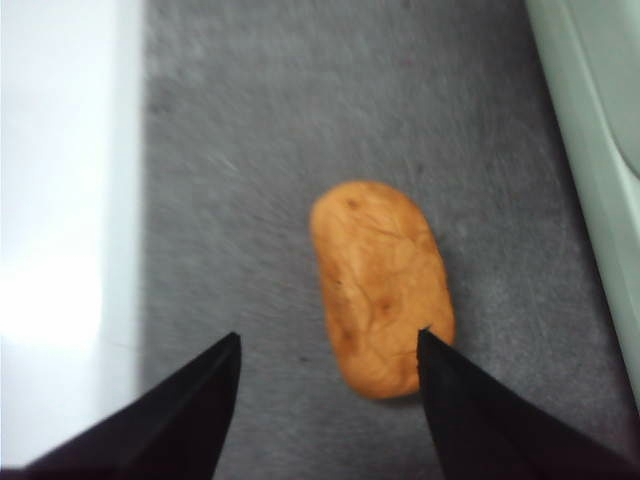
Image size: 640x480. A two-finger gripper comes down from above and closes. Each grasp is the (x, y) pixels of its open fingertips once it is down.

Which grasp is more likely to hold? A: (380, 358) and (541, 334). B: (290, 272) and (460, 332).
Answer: B

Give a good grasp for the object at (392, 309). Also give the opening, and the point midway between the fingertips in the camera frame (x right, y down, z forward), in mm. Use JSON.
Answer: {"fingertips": [[294, 301], [454, 276]], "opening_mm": 73, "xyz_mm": [21, 22, 200]}

